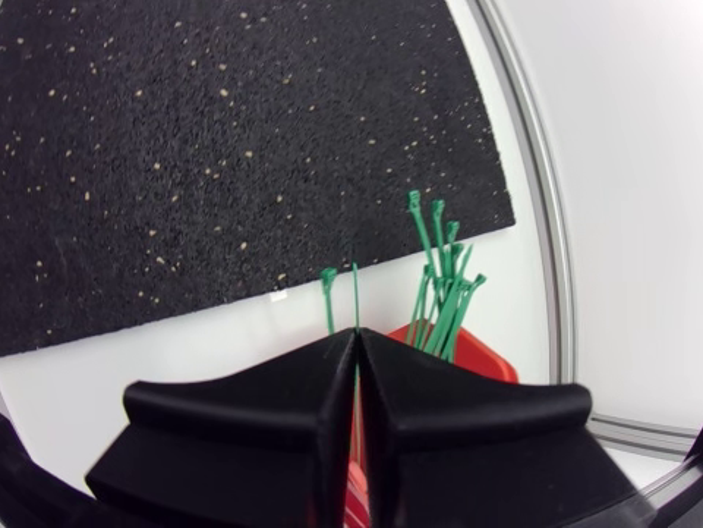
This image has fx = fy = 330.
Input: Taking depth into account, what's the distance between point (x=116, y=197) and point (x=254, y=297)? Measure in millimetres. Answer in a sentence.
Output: The estimated distance from point (x=254, y=297) to point (x=116, y=197) is 133 millimetres.
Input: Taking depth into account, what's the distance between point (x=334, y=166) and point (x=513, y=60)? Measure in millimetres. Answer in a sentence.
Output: The estimated distance from point (x=513, y=60) to point (x=334, y=166) is 367 millimetres.
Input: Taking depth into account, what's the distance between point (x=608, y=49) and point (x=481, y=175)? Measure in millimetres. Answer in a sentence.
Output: The estimated distance from point (x=481, y=175) to point (x=608, y=49) is 294 millimetres.
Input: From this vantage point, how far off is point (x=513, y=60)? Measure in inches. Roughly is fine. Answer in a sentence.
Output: From where the picture was taken, point (x=513, y=60) is about 16 inches away.
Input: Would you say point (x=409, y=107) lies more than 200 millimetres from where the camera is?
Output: yes
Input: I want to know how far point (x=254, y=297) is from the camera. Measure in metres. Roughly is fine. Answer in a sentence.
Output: Point (x=254, y=297) appears at a camera distance of 0.26 metres.
